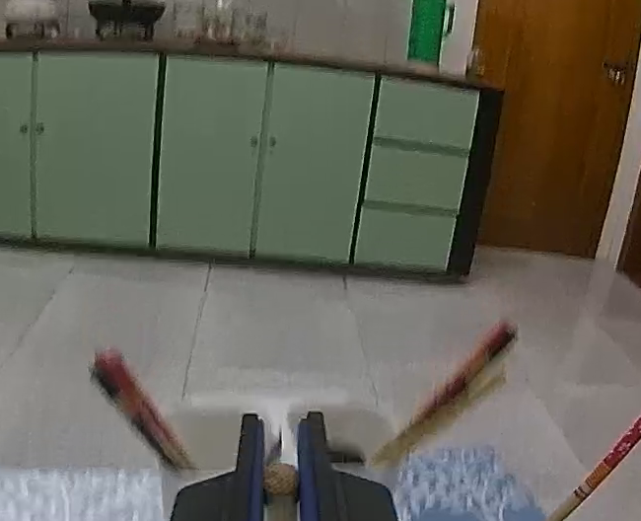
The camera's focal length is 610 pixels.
If I'm looking through this camera, how far away is the point at (238, 298) in metres?
1.99
Which is farther from the spot the photo was taken from, the point at (496, 392) or the point at (135, 53)?
point at (135, 53)
what is distance of the point at (575, 188) to the camera
[metres]
2.83
Is the point at (541, 242) farther from the camera than the point at (111, 269), or is it the other way around?
point at (541, 242)
From the point at (111, 269), how far is the point at (541, 242) in metres?
2.05
